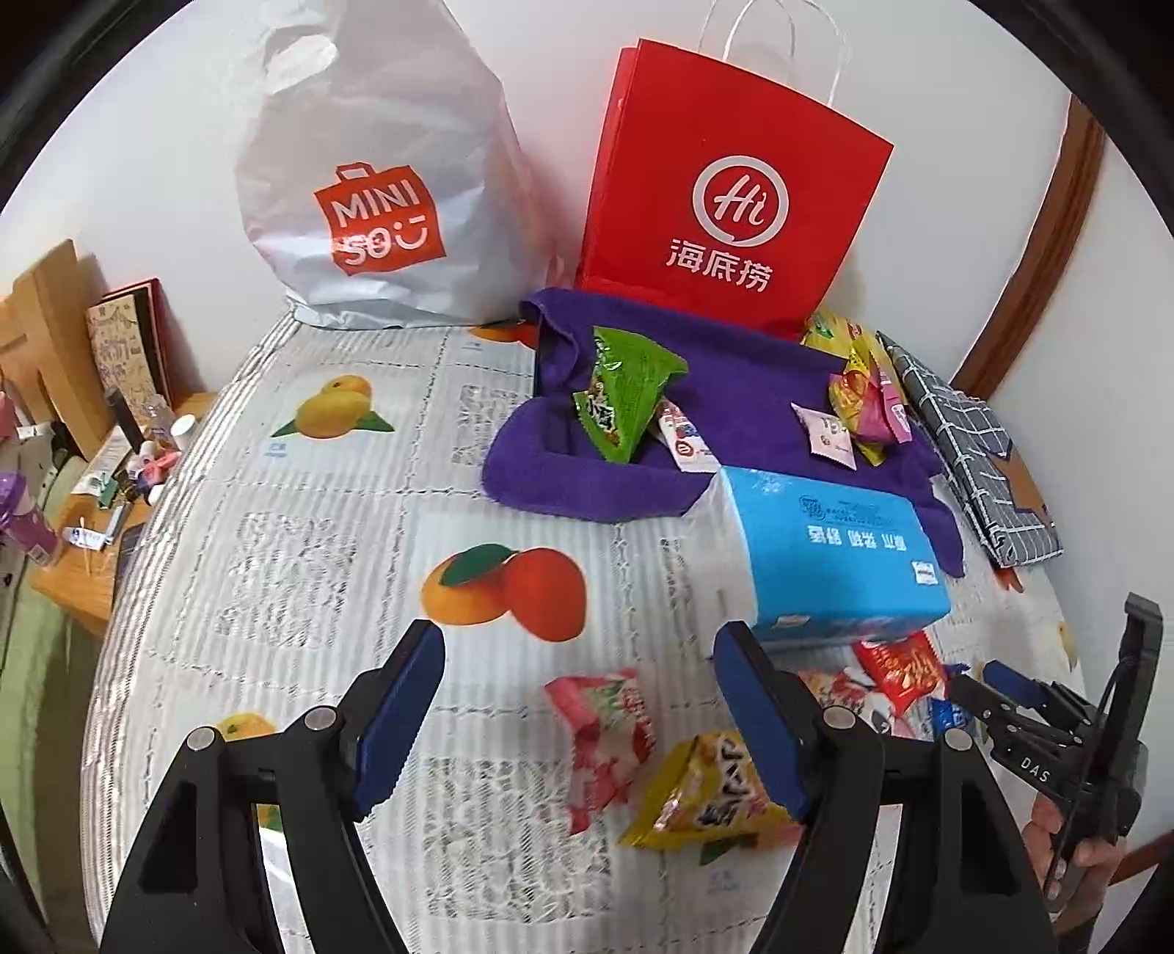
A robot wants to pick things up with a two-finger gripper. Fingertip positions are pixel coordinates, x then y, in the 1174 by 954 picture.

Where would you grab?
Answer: [[525, 703], [643, 685]]

